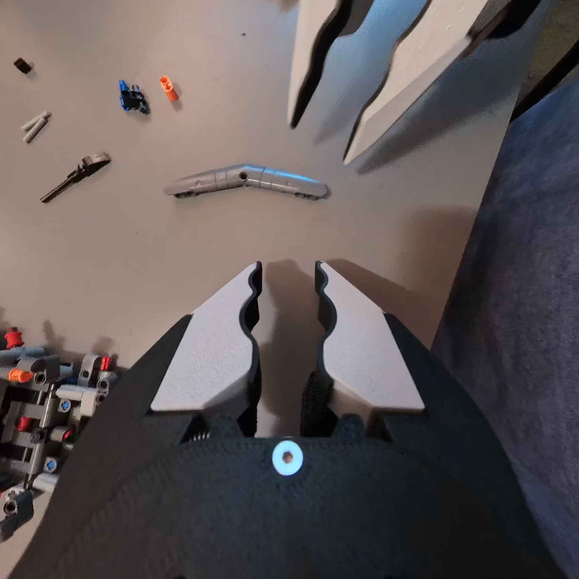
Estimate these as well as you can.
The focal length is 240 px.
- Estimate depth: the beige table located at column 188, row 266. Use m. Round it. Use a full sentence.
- The beige table located at column 188, row 266 has a depth from the camera of 0.17 metres.
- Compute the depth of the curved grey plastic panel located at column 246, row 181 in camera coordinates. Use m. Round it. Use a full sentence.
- The depth at the curved grey plastic panel located at column 246, row 181 is 0.17 metres.
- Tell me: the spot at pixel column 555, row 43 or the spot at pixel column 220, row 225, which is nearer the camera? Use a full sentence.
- Out of the spot at pixel column 555, row 43 and the spot at pixel column 220, row 225, closest to the camera is the spot at pixel column 220, row 225.
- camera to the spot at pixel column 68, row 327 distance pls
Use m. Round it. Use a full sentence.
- In this image, the depth of the spot at pixel column 68, row 327 is roughly 0.17 metres.
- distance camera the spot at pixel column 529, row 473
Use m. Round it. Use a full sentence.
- Looking through the camera, the spot at pixel column 529, row 473 is about 0.12 metres away.
